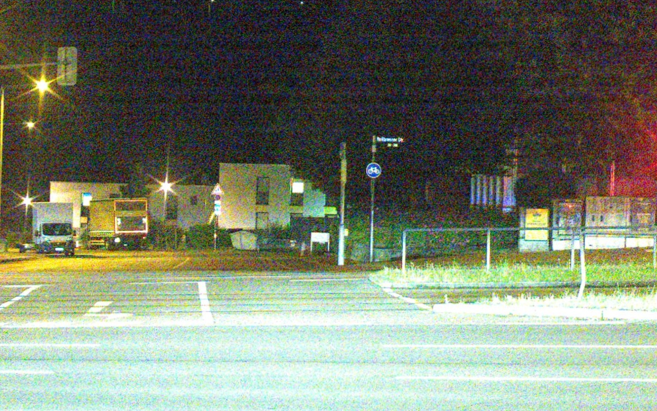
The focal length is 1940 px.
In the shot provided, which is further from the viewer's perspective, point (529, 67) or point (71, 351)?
point (529, 67)

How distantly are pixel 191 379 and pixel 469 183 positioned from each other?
5498 cm

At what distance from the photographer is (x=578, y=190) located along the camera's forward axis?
61273 millimetres

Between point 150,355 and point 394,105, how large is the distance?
39.3 meters

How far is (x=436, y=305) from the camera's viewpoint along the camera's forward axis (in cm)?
2764

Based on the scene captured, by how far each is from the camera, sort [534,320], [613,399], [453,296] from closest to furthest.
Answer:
[613,399]
[534,320]
[453,296]

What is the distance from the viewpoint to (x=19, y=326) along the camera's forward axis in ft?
77.6

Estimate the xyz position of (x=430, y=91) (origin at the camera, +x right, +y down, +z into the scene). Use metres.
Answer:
(3.05, -3.38, 57.94)

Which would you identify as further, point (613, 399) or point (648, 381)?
point (648, 381)

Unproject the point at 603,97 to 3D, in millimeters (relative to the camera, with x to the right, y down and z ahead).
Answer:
(7668, -2988, 54220)

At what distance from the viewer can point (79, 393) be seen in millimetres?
15670

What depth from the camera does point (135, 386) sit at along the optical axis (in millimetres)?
16200

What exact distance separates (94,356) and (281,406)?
464 cm

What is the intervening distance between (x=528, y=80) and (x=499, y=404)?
44.6 m

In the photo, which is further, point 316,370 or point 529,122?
point 529,122

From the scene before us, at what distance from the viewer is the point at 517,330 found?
22.4m

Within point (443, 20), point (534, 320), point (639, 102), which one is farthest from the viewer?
point (443, 20)

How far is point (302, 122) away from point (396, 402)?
2402 inches

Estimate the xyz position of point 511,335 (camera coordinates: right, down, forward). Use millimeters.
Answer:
(2022, 1434, 21460)

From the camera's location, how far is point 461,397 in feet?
51.8

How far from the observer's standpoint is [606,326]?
23.1m

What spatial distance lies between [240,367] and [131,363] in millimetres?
1081

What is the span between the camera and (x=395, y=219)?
2350 inches
